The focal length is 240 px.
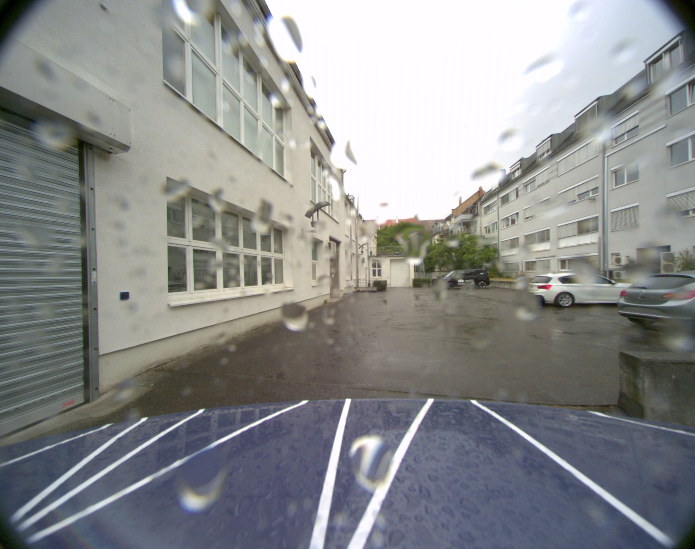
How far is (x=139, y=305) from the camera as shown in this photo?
3.62m

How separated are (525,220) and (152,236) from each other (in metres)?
34.7

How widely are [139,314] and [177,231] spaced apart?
5.97ft

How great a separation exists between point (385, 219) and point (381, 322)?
74.3 m

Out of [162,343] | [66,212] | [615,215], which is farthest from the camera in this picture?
[615,215]

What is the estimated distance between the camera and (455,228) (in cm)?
4624

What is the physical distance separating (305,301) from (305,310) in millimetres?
353

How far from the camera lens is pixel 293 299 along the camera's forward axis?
8612 mm

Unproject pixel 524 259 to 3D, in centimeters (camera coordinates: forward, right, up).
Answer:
(2874, 2062, 205)

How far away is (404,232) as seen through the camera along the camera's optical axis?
6113 cm

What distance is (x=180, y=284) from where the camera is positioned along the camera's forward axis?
15.1ft

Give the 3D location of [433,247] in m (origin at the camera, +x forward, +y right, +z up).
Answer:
(41.53, 14.50, 5.10)

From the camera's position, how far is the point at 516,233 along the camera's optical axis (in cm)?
3027

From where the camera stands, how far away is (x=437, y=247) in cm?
3687

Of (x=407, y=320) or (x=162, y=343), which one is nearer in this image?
(x=162, y=343)

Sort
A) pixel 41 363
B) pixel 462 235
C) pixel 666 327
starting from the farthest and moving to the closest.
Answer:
pixel 462 235
pixel 666 327
pixel 41 363

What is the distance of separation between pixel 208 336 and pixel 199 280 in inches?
238

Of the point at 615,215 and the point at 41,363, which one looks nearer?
the point at 41,363

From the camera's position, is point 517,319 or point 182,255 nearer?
point 182,255

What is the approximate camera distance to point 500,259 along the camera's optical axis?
112 feet

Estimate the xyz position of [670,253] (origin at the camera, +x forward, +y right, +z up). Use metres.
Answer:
(13.99, 18.44, 1.36)

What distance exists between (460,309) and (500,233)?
1151 inches

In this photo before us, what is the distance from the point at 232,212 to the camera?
5776 millimetres
